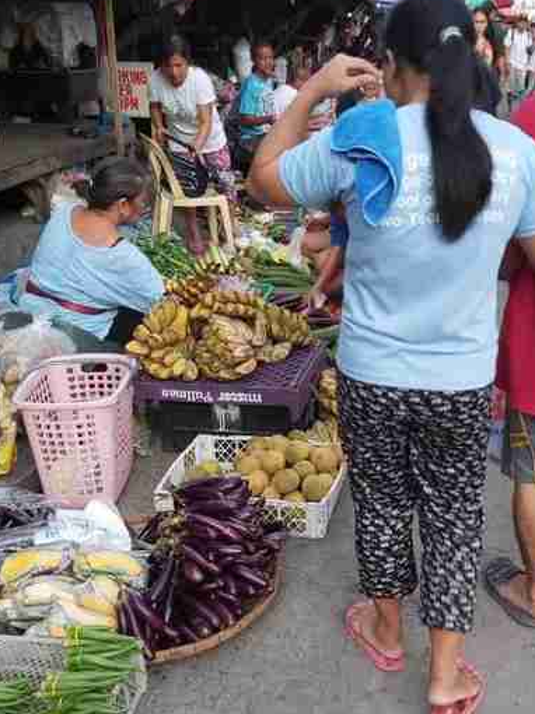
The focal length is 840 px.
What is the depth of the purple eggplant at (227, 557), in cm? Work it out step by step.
Edges: (213, 555), (244, 555)
Real size ≈ 10.6 cm
Size in pixels = 244 − 213 = 31 px
Depth = focal length × real size / size in pixels = 840 × 10.6 / 31 = 287.2 cm
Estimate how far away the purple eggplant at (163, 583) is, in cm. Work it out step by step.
Edges: (165, 557), (157, 610)
Real size ≈ 18.3 cm
Size in pixels = √((165 − 157)² + (610 − 557)²) = 54 px
Depth = focal length × real size / size in pixels = 840 × 18.3 / 54 = 284.7 cm
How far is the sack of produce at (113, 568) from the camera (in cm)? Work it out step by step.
Edges: (71, 563), (146, 571)
Real size ≈ 25.3 cm
Size in pixels = √((146 − 71)² + (571 − 563)²) = 75 px
Depth = focal length × real size / size in pixels = 840 × 25.3 / 75 = 283.4 cm
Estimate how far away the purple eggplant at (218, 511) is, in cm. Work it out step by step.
Edges: (189, 507), (240, 515)
Real size ≈ 19.0 cm
Size in pixels = √((240 − 189)² + (515 − 507)²) = 52 px
Depth = focal length × real size / size in pixels = 840 × 19.0 / 52 = 306.9 cm
